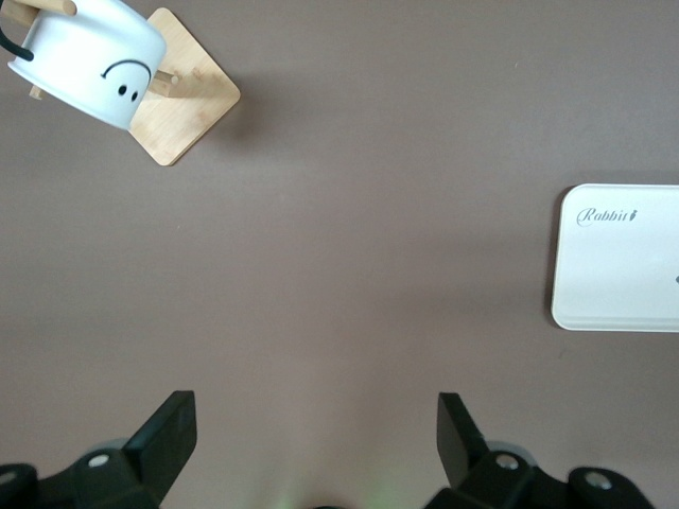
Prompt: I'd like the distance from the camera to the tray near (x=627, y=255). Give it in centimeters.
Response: 61.3 centimeters

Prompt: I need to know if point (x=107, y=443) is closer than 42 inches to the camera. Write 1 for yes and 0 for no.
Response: 1

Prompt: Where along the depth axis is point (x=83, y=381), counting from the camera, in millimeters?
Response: 669 millimeters

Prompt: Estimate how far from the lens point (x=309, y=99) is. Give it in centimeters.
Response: 59.4 centimeters

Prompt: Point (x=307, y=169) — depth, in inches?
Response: 24.0 inches

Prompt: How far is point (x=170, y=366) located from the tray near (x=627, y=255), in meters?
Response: 0.731 meters

